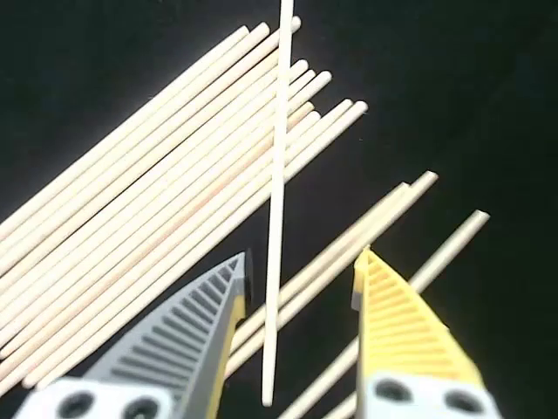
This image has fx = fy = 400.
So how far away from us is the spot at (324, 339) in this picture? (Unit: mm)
Somewhere near 186 millimetres.
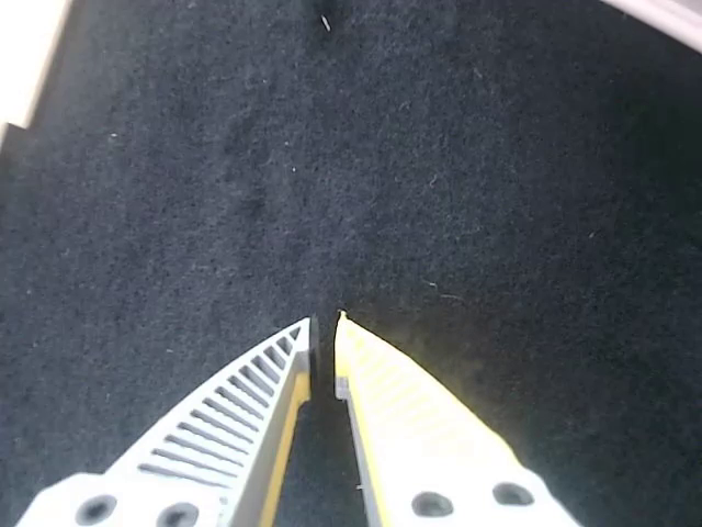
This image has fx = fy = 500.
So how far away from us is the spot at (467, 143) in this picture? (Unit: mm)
Somewhere near 141 millimetres.
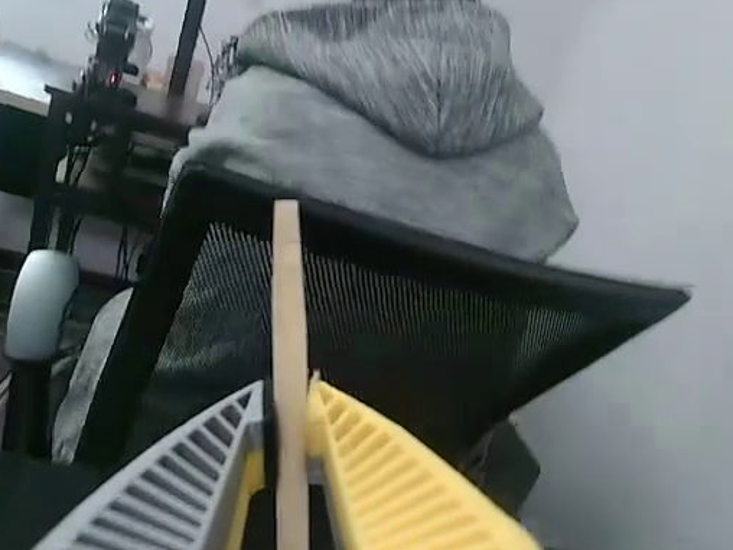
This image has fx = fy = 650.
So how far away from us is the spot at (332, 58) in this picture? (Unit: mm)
Somewhere near 634 millimetres.
